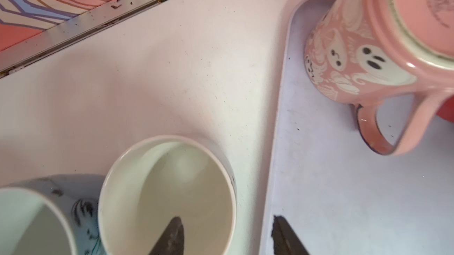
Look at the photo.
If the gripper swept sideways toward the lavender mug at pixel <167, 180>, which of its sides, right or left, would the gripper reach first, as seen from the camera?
right

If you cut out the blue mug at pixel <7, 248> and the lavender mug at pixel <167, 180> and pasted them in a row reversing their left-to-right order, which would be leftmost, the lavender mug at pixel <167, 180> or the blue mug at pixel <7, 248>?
the lavender mug

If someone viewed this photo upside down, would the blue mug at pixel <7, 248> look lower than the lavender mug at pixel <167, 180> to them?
no

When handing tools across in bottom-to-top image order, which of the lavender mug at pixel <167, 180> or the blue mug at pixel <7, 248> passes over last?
the lavender mug

